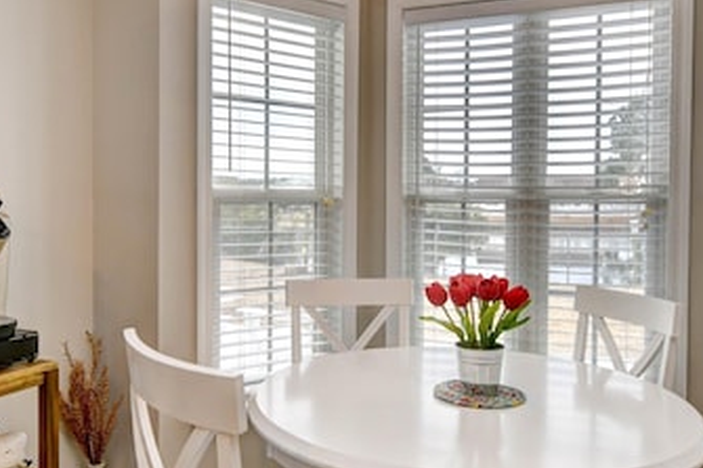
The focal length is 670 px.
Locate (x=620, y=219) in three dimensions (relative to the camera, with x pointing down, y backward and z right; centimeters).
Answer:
(-6, -264, 105)

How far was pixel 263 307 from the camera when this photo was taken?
107 inches

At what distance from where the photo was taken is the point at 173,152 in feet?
7.94

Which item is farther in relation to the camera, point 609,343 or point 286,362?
point 286,362

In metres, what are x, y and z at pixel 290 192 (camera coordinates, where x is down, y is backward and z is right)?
(-0.18, -2.78, -0.25)

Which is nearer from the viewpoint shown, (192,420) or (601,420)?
(192,420)

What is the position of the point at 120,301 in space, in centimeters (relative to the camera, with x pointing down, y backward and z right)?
(24, -247, -85)

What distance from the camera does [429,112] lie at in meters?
2.94

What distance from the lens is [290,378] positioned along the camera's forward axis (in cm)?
193

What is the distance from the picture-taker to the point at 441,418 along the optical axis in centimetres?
162

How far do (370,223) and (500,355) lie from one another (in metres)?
1.37

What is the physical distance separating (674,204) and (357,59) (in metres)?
1.42

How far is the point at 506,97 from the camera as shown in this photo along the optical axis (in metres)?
2.78

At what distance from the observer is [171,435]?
8.11 feet

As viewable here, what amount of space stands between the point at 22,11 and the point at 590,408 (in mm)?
2124

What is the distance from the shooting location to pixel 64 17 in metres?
2.37

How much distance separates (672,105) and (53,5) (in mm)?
2283

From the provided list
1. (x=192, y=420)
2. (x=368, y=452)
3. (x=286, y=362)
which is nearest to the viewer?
(x=192, y=420)

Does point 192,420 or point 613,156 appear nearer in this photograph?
point 192,420

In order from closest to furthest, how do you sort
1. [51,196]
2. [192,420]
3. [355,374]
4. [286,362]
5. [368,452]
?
1. [192,420]
2. [368,452]
3. [355,374]
4. [51,196]
5. [286,362]

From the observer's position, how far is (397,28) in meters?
2.95

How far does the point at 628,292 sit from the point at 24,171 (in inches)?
84.0

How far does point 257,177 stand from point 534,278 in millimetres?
1201
